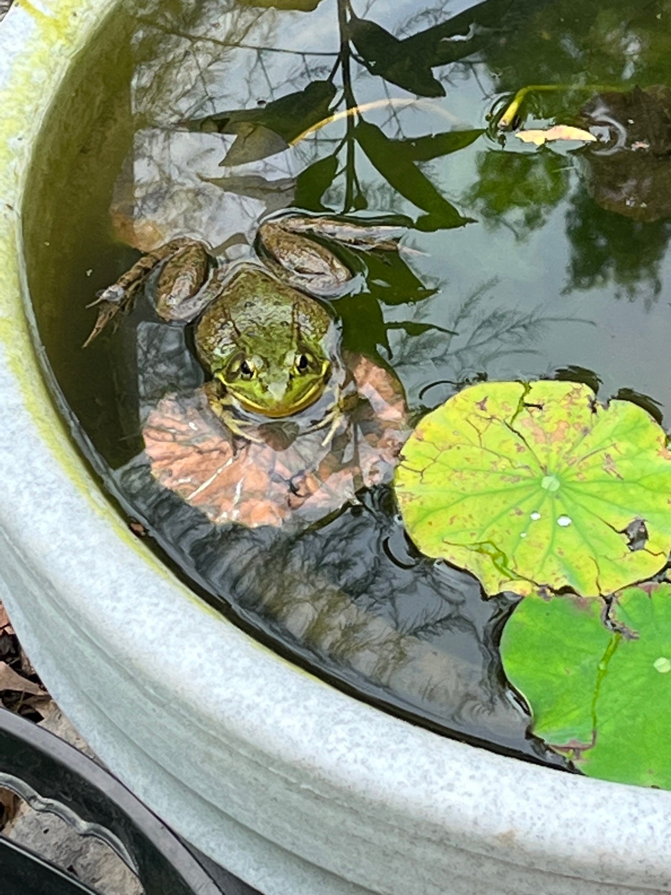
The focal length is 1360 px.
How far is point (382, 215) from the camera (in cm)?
65.9
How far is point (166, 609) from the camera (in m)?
0.440
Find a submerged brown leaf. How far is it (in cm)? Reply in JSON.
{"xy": [277, 454], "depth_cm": 59.0}
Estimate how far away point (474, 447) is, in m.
0.563
